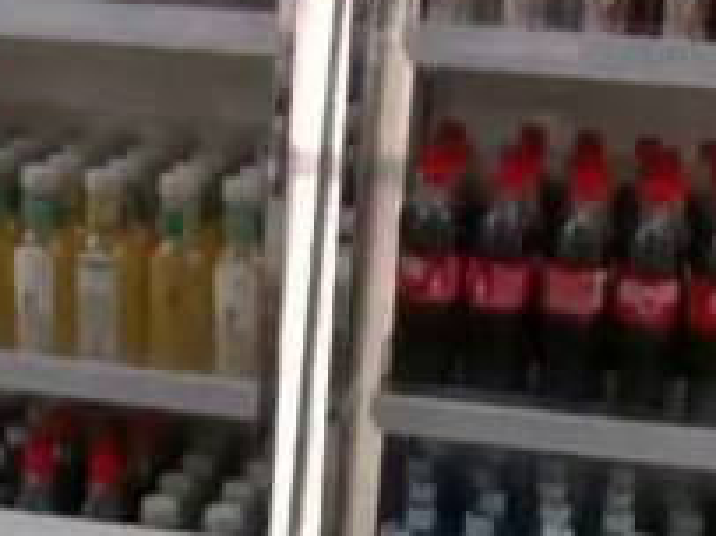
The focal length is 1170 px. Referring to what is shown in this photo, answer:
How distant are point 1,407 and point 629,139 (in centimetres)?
83.1

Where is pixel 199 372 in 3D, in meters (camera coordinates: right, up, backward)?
(-0.162, -0.107, -1.189)

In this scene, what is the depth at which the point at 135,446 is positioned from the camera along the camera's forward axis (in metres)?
1.31

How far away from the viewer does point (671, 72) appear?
107.1 cm

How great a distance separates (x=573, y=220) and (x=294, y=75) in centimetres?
30.4

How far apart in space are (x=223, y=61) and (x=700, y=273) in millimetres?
675

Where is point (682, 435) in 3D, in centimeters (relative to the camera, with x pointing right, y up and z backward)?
(30.7, -15.9, -109.4)

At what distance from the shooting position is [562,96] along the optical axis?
4.597 feet

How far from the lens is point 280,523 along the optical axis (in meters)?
1.08

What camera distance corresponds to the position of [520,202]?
1.12 metres

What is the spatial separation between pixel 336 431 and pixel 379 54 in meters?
0.35

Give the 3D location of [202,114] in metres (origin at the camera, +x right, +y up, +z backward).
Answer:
(-0.196, 0.191, -1.500)

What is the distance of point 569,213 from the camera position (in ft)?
3.65

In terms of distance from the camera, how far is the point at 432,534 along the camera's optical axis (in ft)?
3.99

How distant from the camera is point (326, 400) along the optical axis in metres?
1.07

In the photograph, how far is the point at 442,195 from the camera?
1.12 metres

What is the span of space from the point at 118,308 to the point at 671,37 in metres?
0.60

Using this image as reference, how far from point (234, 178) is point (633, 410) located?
17.85 inches
